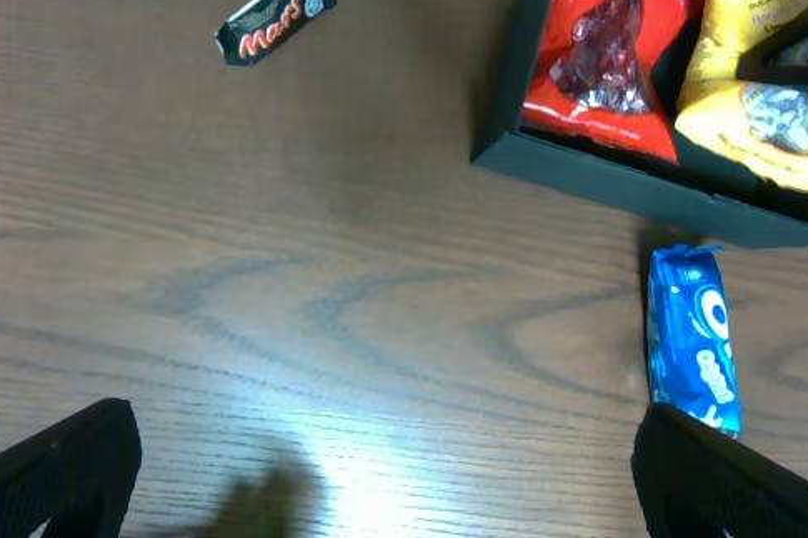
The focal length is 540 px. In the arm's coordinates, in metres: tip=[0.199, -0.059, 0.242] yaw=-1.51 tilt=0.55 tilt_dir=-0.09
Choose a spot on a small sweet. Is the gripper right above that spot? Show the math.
Small sweet: at (275, 14)
Spot straight below the gripper: (344, 326)
Offset right in the picture ≈ -0.045 m
Offset up in the picture ≈ 0.193 m
Picture right, in the arm's axes = (cos(yaw), sin(yaw)) = (cos(-1.51), sin(-1.51)) = (0.061, -0.998)
Picture up, in the arm's axes = (-sin(yaw), cos(yaw)) = (0.998, 0.061)
Move = offset right · picture right + offset up · picture up = -0.045 · (0.061, -0.998) + 0.193 · (0.998, 0.061) = (0.190, 0.057) m
Target = tip + move = (0.199, -0.059) + (0.190, 0.057) = (0.389, -0.002) m
Distance to move = √(0.190² + 0.057²) = 0.198 m
Lined up (within 0.02 m)? 0.198 ≥ 0.02, so no
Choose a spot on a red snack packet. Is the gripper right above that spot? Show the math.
Red snack packet: at (620, 12)
Spot straight below the gripper: (344, 326)
Offset right in the picture ≈ 0.164 m
Offset up in the picture ≈ 0.193 m
Picture right, in the arm's axes = (cos(yaw), sin(yaw)) = (cos(-1.51), sin(-1.51)) = (0.061, -0.998)
Picture up, in the arm's axes = (-sin(yaw), cos(yaw)) = (0.998, 0.061)
Move = offset right · picture right + offset up · picture up = 0.164 · (0.061, -0.998) + 0.193 · (0.998, 0.061) = (0.203, -0.152) m
Target = tip + move = (0.199, -0.059) + (0.203, -0.152) = (0.402, -0.211) m
Distance to move = √(0.203² + (-0.152)²) = 0.254 m
Lined up (within 0.02 m)? 0.254 ≥ 0.02, so no
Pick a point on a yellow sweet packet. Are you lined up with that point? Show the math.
Yellow sweet packet: at (762, 124)
Spot straight below the gripper: (344, 326)
Offset right in the picture ≈ 0.227 m
Offset up in the picture ≈ 0.116 m
Picture right, in the arm's axes = (cos(yaw), sin(yaw)) = (cos(-1.51), sin(-1.51)) = (0.061, -0.998)
Picture up, in the arm's axes = (-sin(yaw), cos(yaw)) = (0.998, 0.061)
Move = offset right · picture right + offset up · picture up = 0.227 · (0.061, -0.998) + 0.116 · (0.998, 0.061) = (0.130, -0.219) m
Target = tip + move = (0.199, -0.059) + (0.130, -0.219) = (0.329, -0.278) m
Distance to move = √(0.130² + (-0.219)²) = 0.255 m
Lined up (within 0.02 m)? 0.255 ≥ 0.02, so no
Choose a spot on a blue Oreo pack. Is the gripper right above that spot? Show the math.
Blue Oreo pack: at (690, 355)
Spot straight below the gripper: (344, 326)
Offset right in the picture ≈ 0.207 m
Offset up in the picture ≈ -0.015 m
Picture right, in the arm's axes = (cos(yaw), sin(yaw)) = (cos(-1.51), sin(-1.51)) = (0.061, -0.998)
Picture up, in the arm's axes = (-sin(yaw), cos(yaw)) = (0.998, 0.061)
Move = offset right · picture right + offset up · picture up = 0.207 · (0.061, -0.998) + (-0.015) · (0.998, 0.061) = (-0.002, -0.208) m
Target = tip + move = (0.199, -0.059) + (-0.002, -0.208) = (0.197, -0.267) m
Distance to move = √((-0.002)² + (-0.208)²) = 0.208 m
Lined up (within 0.02 m)? 0.208 ≥ 0.02, so no
